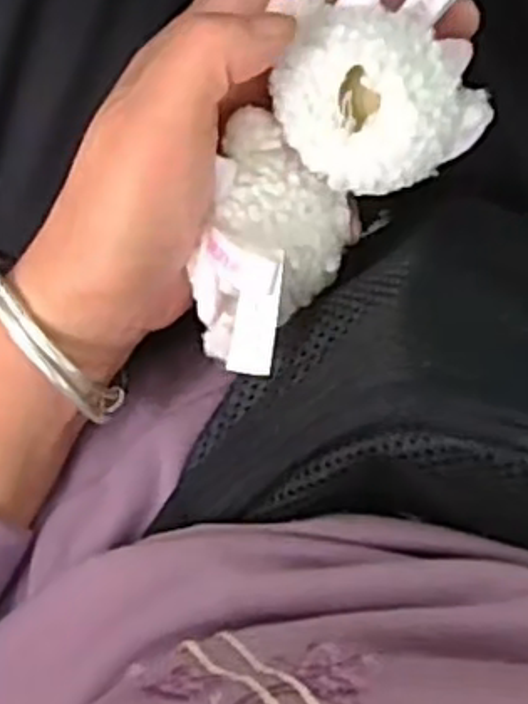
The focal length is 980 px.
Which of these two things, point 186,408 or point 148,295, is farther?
point 186,408

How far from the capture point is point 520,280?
0.32 meters

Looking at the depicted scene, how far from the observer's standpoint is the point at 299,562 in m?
0.28

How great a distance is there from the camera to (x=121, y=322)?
0.30 m

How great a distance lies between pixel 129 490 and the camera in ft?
1.09

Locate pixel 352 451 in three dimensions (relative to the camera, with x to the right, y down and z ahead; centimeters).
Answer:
(2.4, 2.7, 27.9)

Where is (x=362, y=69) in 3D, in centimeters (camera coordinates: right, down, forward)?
(2.9, -8.1, 27.8)

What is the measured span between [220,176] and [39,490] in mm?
122

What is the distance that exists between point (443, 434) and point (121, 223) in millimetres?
104

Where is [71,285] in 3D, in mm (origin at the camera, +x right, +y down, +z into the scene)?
(-58, -20, 290)

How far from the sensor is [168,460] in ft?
1.09

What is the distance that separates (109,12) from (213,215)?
8.9 cm

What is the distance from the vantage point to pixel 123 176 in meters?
0.27

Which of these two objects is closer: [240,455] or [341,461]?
[341,461]

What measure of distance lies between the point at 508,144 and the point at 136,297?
0.15 metres

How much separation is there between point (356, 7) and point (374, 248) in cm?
7.7

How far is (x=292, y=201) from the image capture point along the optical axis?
0.30 metres

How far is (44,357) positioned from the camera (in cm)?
29.6

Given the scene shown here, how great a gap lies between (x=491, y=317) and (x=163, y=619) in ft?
0.41

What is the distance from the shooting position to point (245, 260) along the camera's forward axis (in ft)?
0.90
